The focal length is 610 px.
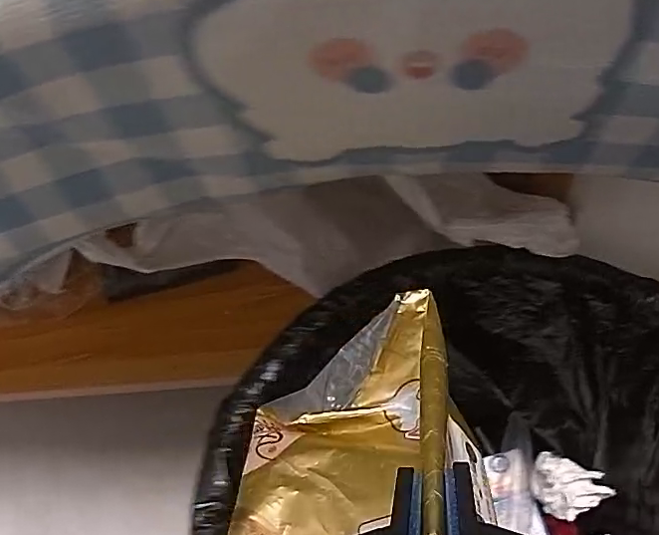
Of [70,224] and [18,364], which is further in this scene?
[18,364]

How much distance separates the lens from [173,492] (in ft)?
1.63

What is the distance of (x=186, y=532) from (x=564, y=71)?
47.6 cm

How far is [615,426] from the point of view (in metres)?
0.32

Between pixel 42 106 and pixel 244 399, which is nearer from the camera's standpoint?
pixel 42 106

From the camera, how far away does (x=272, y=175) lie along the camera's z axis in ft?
0.61

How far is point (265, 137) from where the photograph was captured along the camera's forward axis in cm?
16.7

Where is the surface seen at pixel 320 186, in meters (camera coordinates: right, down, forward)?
(-0.005, -0.039, 0.299)

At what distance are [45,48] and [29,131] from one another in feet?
0.11

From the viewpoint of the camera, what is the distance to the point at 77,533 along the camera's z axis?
48.8 centimetres

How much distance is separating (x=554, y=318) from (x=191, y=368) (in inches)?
8.79

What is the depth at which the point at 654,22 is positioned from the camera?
0.12m

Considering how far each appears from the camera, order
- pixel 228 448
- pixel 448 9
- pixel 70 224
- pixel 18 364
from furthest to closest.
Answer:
pixel 18 364, pixel 228 448, pixel 70 224, pixel 448 9

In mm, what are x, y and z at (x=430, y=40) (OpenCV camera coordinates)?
(21, -52, 132)

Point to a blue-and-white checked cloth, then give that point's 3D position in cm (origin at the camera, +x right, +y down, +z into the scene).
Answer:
[415,18], at (1.7, -5.5, 12.6)

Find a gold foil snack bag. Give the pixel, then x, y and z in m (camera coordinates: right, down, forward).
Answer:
[326, 486], at (-0.002, 0.049, 0.133)

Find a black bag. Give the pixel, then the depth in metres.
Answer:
(644, 377), 0.284 metres

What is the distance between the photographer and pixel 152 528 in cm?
48.6

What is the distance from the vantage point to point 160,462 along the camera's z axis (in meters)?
0.51

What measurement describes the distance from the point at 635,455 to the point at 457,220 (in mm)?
200
